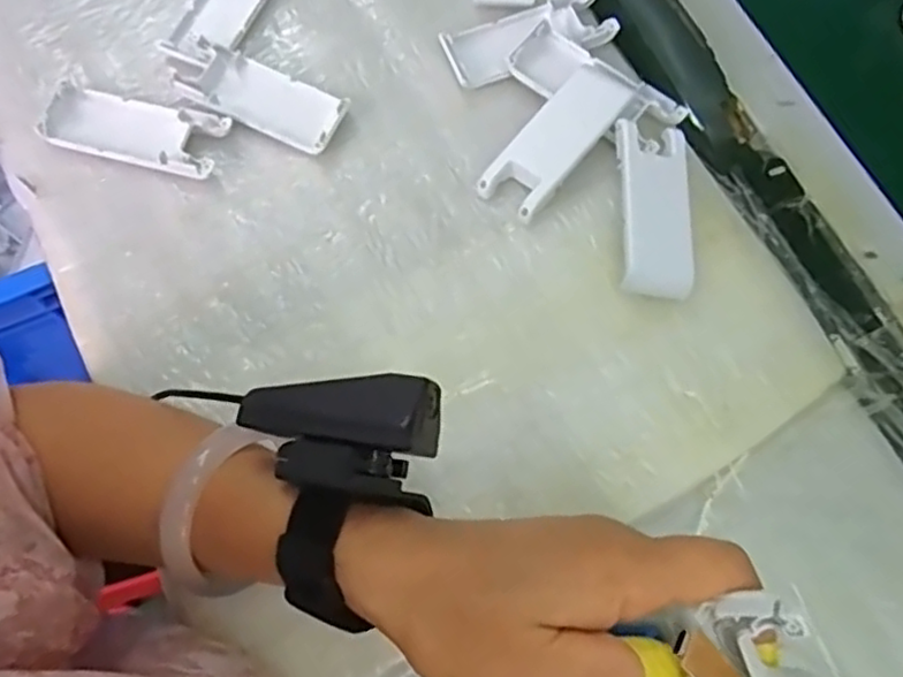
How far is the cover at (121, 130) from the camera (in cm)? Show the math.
Endpoints: (36, 125), (213, 167)
True size: about 10.7 cm
Size in pixels = sqrt((213 - 36)^2 + (167 - 125)^2) = 182 px
Focal length: about 730 px
Depth = focal length * true size / size in pixels = 730 * 10.7 / 182 = 42.9 cm
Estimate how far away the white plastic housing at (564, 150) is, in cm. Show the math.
Endpoints: (604, 65), (485, 198)
True size: about 10.3 cm
Size in pixels = sqrt((604 - 485)^2 + (198 - 65)^2) = 178 px
Depth = focal length * true size / size in pixels = 730 * 10.3 / 178 = 42.2 cm
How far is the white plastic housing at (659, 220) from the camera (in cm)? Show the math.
Endpoints: (666, 127), (674, 298)
True size: about 9.5 cm
Size in pixels = sqrt((674 - 666)^2 + (298 - 127)^2) = 171 px
Depth = focal length * true size / size in pixels = 730 * 9.5 / 171 = 40.6 cm
